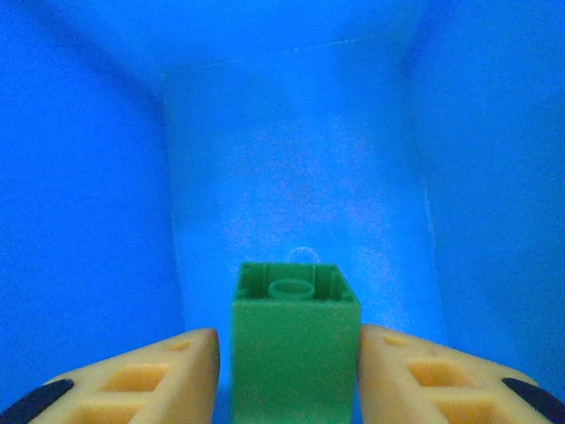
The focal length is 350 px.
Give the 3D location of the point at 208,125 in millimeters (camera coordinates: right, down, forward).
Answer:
(-39, -45, 179)

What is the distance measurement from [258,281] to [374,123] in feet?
0.35

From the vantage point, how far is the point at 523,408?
0.05 metres

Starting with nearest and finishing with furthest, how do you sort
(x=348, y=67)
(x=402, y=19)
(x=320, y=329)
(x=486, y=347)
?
(x=320, y=329), (x=486, y=347), (x=402, y=19), (x=348, y=67)

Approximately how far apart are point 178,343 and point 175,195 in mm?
109

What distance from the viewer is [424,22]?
14.0cm

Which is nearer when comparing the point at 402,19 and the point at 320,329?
the point at 320,329

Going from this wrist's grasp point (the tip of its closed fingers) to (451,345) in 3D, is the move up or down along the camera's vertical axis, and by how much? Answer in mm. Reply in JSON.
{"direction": "down", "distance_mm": 26}

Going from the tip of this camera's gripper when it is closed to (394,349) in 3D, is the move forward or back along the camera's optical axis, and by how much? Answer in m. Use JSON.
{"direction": "back", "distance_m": 0.018}

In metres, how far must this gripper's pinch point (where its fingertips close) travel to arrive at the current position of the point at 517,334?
0.08

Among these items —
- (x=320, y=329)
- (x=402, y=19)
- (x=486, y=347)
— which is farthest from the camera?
(x=402, y=19)

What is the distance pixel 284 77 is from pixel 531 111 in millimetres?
117

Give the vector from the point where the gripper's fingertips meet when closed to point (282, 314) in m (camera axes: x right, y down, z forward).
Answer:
(-0.001, -0.011, -0.011)

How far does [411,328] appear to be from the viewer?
161 millimetres

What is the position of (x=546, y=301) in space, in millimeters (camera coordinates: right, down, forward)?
(73, 25, 95)

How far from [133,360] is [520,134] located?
0.11 m

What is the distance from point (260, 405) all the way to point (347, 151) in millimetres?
123

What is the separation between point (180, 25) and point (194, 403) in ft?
0.47

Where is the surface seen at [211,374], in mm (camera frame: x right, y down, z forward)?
(-17, 39, 83)

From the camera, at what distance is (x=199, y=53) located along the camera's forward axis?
0.546 feet

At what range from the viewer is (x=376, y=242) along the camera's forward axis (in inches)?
6.57

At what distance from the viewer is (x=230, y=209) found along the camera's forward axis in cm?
17.5

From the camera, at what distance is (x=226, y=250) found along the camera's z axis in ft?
0.57

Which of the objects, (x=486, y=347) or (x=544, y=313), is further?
(x=486, y=347)

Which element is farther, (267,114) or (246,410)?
(267,114)

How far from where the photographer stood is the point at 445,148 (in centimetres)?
14.1

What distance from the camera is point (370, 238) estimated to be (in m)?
0.17
